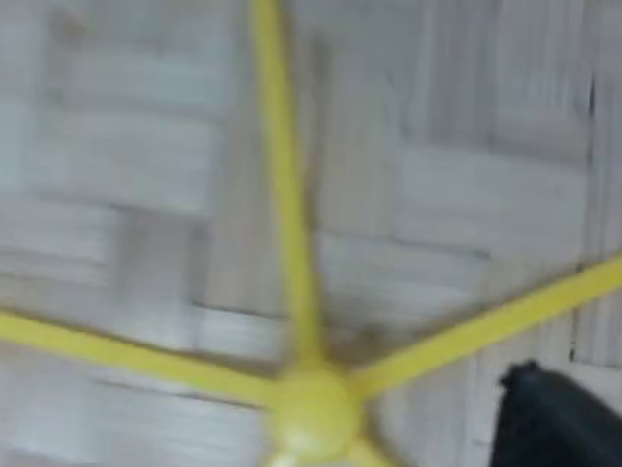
Give me the depth of the spot at pixel column 456, row 372.
A: 14.9 inches
B: 3.5 inches
C: 7.2 inches
D: 1.7 inches
C
Estimate the distance from the camera to the spot at pixel column 131, row 269.
A: 14.8 inches
B: 7.2 inches
B
Estimate depth: the spot at pixel column 136, row 223.
A: 2.4 inches
B: 4.2 inches
C: 7.2 inches
C
Find the distance between the spot at pixel column 350, row 298 and the camera.
A: 7.2 inches
B: 14.5 inches
A
i need the depth for the spot at pixel column 51, row 343
A: 7.2 inches
B: 15.7 inches
C: 34.1 inches
D: 3.3 inches
A
Measure the spot at pixel column 131, row 269 to the spot at pixel column 51, row 343, straight line. Report lengths in inches.
0.6 inches
